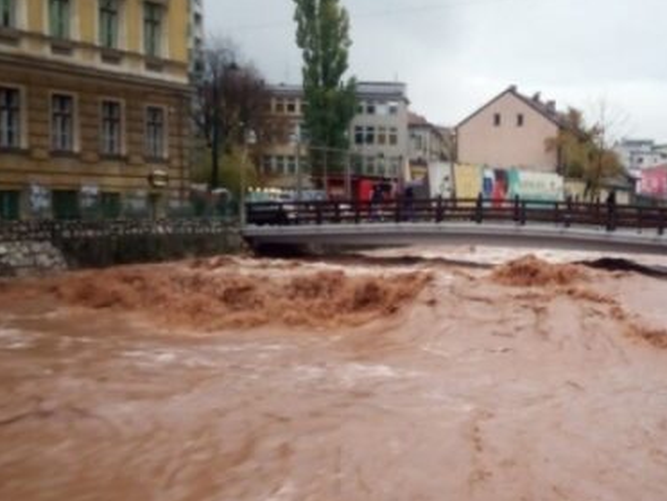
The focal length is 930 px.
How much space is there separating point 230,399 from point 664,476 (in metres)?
6.91

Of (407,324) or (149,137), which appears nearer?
(407,324)

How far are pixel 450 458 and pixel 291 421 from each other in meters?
2.92

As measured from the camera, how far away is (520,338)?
19.3 meters

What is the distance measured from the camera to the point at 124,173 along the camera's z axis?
36.0 m

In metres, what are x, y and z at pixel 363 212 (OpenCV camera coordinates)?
(1.24, -1.50, 37.88)

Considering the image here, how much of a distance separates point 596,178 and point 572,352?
186ft

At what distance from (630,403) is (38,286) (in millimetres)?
19087

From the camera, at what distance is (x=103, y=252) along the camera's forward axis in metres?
30.5

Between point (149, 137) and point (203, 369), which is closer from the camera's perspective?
point (203, 369)

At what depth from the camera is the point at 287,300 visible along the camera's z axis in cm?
2525

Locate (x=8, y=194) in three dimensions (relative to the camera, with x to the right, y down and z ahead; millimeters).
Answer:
(-10341, -1730, 32156)

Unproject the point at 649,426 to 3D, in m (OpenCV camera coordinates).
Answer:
(3.85, 2.14, 10.90)

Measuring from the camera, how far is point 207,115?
6844cm

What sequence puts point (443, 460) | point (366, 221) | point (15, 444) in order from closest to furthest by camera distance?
point (443, 460), point (15, 444), point (366, 221)

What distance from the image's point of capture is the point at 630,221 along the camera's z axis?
3143 cm

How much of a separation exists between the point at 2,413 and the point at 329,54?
5081 cm

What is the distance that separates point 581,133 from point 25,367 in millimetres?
61652

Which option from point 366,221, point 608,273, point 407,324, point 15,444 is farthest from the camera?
point 366,221

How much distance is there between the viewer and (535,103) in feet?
254

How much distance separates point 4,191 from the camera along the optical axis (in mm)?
32013

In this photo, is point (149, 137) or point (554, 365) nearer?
point (554, 365)

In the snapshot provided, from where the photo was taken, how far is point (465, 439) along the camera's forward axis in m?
10.7
